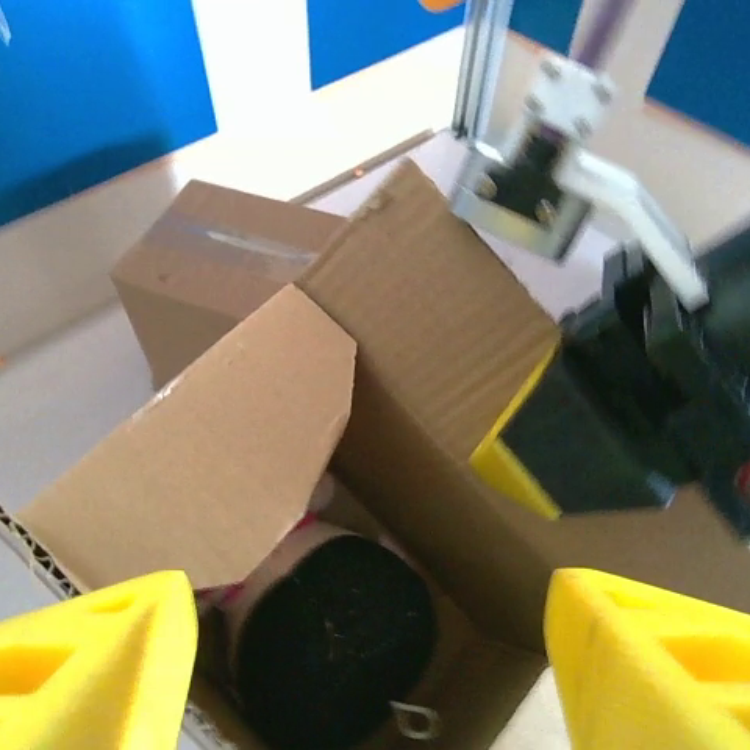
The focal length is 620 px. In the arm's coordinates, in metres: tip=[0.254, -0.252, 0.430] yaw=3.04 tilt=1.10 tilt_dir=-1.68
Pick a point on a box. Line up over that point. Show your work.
Box: at (378, 366)
Spot straight below the gripper: below the picture
Offset right in the picture ≈ 0.006 m
Offset up in the picture ≈ 0.120 m
Picture right, in the arm's axes = (cos(yaw), sin(yaw)) = (cos(3.04), sin(3.04)) = (-0.995, 0.101)
Picture up, in the arm's axes = (-sin(yaw), cos(yaw)) = (-0.101, -0.995)
Move = offset right * picture right + offset up * picture up = 0.006 * (-0.995, 0.101) + 0.120 * (-0.101, -0.995) = (-0.018, -0.119) m
New position = tip + move = (0.254, -0.252) + (-0.018, -0.119) = (0.236, -0.371) m
Distance to move = sqrt((-0.018)^2 + (-0.119)^2) = 0.120 m
Already lined up (within 0.02 m)? 0.120 >= 0.02, so no
